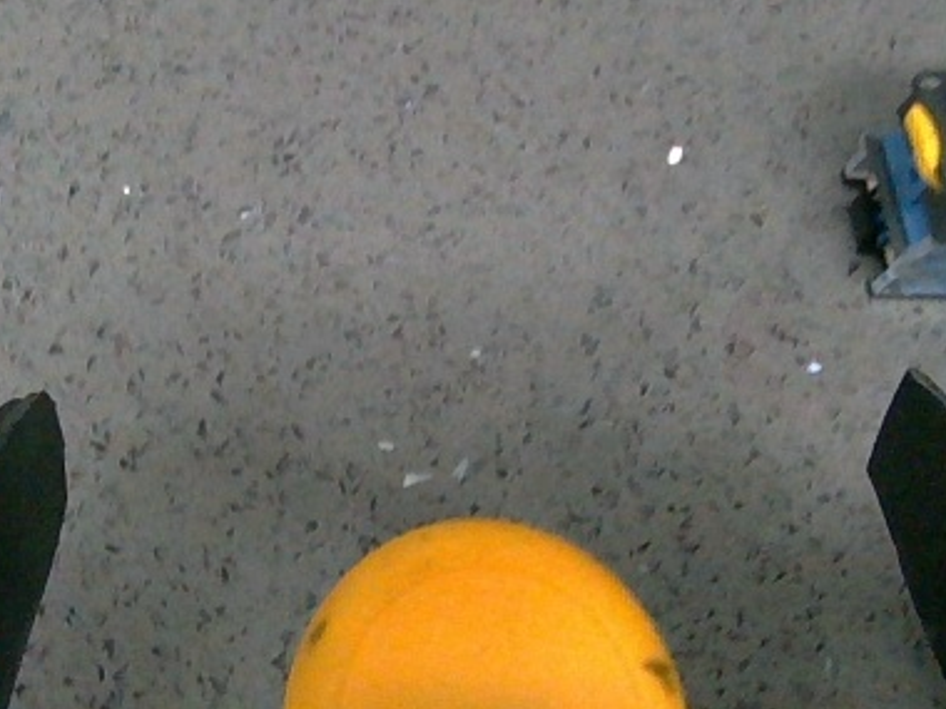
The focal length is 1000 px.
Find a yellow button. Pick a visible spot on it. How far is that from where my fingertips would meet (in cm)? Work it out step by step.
Where the fingertips would meet: pixel (449, 418), depth ≈ 10.2 cm
Yellow button: pixel (476, 660), depth ≈ 9.0 cm
Forward = object depth - fingertip depth = 9.0 - 10.2 = -1.2 cm
Right of the fingertips ≈ 0.2 cm
Down from the fingertips ≈ 2.0 cm
Total distance = sqrt(forward^2 + right^2 + down^2) = sqrt((-1.2)^2 + 0.2^2 + 2.0^2) = 2.3 cm
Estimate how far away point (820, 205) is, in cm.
20.3
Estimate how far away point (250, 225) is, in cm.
19.8
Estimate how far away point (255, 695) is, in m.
0.157
